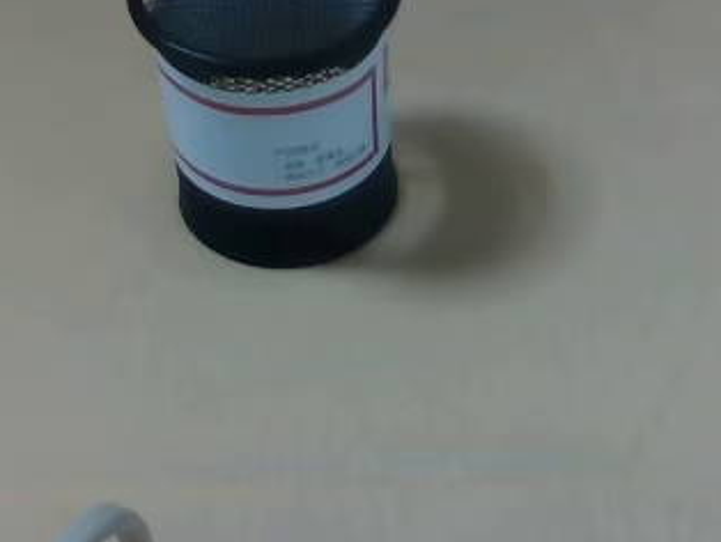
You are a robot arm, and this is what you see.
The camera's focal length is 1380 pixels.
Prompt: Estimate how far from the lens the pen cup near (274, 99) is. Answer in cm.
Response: 44.2 cm

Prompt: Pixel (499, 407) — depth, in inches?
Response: 18.1 in

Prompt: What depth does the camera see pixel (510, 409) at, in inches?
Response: 18.1 in

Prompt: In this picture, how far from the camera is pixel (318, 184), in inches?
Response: 18.7 in

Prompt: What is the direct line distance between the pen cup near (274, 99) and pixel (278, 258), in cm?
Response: 7.9 cm

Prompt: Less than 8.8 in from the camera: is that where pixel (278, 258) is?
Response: no

